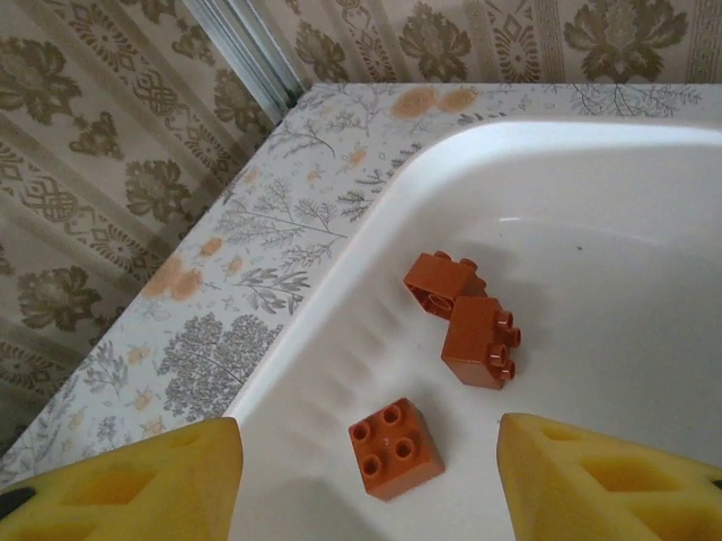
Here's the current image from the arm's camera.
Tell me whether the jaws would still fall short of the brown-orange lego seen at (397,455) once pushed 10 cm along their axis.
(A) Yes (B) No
B
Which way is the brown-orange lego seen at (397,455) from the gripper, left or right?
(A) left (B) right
B
